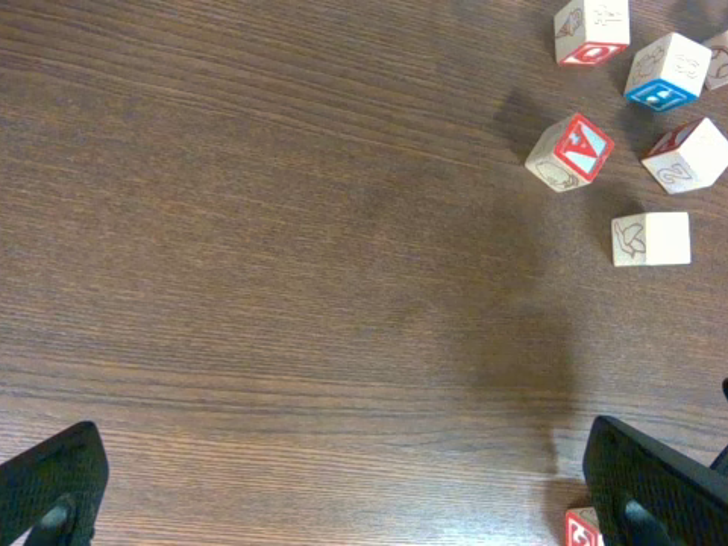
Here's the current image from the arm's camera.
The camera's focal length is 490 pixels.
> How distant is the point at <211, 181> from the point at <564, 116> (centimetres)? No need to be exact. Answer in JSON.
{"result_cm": 22}
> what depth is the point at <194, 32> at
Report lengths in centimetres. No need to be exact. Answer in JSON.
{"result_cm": 27}
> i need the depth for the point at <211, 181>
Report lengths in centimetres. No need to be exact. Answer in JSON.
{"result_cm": 27}
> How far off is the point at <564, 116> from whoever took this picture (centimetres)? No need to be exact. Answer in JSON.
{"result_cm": 32}
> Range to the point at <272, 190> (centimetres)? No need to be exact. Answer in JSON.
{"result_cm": 27}
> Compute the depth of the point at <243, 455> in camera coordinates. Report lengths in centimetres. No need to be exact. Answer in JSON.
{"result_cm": 27}
